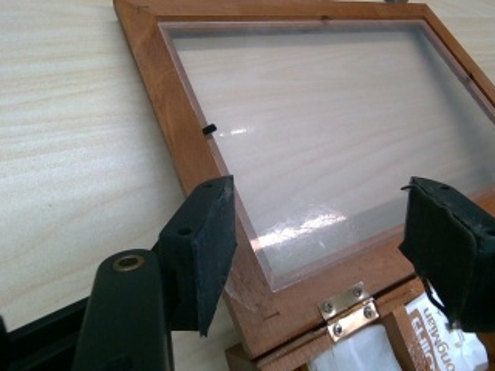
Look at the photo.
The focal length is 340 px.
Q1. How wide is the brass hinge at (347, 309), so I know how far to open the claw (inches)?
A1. 0.6 inches.

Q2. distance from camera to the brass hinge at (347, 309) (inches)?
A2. 5.4 inches.

